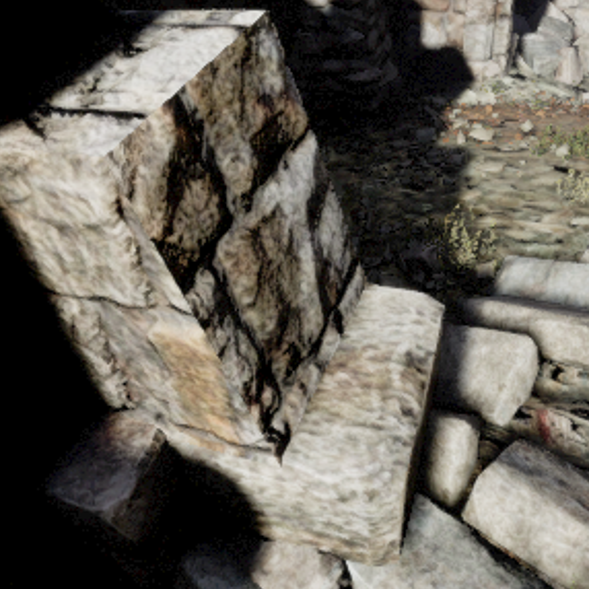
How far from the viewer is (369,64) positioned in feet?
16.9

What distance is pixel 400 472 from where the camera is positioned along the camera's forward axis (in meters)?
1.83

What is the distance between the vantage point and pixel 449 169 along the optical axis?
15.4ft

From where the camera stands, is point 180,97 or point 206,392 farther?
point 206,392

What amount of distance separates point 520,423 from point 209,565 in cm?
125

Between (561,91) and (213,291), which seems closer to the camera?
(213,291)

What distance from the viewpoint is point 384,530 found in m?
1.88

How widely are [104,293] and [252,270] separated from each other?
39cm

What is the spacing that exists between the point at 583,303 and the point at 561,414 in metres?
0.88

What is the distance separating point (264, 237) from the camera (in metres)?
1.77

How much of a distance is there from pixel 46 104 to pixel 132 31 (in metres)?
0.41

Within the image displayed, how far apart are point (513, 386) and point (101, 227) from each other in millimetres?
1748

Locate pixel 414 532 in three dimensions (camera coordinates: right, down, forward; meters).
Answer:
(0.36, 0.74, 2.12)

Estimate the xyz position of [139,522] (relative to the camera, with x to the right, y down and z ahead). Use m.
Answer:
(-0.46, 0.66, 1.89)

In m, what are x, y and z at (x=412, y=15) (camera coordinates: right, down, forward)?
(1.07, -2.62, 6.26)

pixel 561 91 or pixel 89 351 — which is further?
pixel 561 91

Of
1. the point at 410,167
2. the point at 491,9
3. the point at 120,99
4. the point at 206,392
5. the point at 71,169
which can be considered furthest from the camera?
the point at 491,9

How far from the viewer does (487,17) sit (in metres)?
5.92

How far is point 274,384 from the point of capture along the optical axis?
182cm

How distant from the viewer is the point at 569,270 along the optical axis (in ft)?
11.1

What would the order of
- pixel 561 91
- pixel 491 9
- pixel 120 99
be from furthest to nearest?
pixel 561 91, pixel 491 9, pixel 120 99

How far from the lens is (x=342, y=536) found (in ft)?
6.38

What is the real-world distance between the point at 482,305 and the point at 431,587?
140cm
